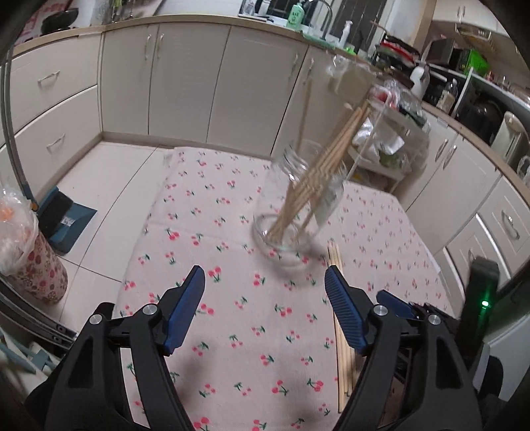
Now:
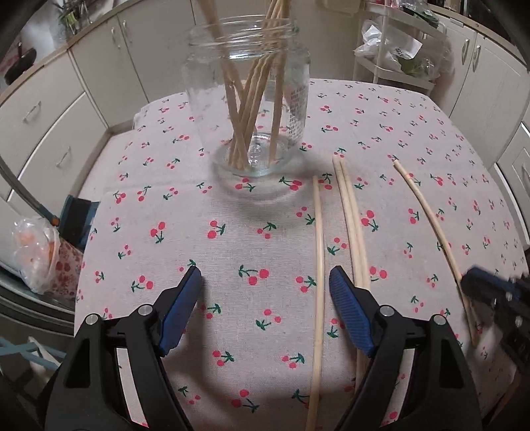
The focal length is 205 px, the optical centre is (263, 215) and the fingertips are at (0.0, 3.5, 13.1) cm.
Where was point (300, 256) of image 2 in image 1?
[309, 304]
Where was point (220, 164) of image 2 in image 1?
[257, 234]
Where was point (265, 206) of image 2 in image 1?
[289, 270]
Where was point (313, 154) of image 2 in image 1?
[315, 240]
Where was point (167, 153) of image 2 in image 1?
[212, 209]
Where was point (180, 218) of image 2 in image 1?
[232, 268]
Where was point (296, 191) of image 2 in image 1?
[306, 263]
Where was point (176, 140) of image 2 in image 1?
[219, 201]
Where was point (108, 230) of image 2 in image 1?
[163, 261]
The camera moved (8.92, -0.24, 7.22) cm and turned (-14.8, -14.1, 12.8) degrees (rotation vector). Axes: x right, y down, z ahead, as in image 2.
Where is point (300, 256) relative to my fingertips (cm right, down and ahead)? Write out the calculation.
Same point in image 1: (309, 304)
Lens distortion: too large to triangulate
Estimated depth ≈ 12.7 cm
Right of the camera = (x - centre x) · depth / focal length = (300 - 263) · 12.7 / 205 = 2.3 cm
Down from the camera = (y - centre y) · depth / focal length = (256 - 215) · 12.7 / 205 = 2.5 cm
Offset = (right, down, depth) - fingertips = (2.3, 2.5, 12.7) - (0.0, 3.5, 13.1) = (2.3, -1.0, -0.4) cm
Is that point where the fingertips would close? maybe
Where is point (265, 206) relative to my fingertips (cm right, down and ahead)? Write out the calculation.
Same point in image 1: (289, 270)
Lens distortion: small
With the camera's turn undone = (289, 270) rotated by (14.8, 14.1, -12.8) degrees = (347, 205)
Parallax in x = 347 - 265 = 82 px
Pixels from centre = 347 - 263 = 84 px
Depth = (focal length · move right - pixels from centre · move ahead) / parallax = (205 · 8.92 - 84 · 7.22) / 82 = (1828.6 - 606.48) / 82 = 1222.12 / 82 = 14.9 cm
Right of the camera = (x - centre x) · depth / focal length = (265 - 263) · 14.9 / 205 = 0.1 cm
Down from the camera = (y - centre y) · depth / focal length = (206 - 215) · 14.9 / 205 = -0.7 cm
Offset = (right, down, depth) - fingertips = (0.1, -0.7, 14.9) - (0.0, 3.5, 13.1) = (0.1, -4.2, 1.8) cm
Is that point where the fingertips would close? no
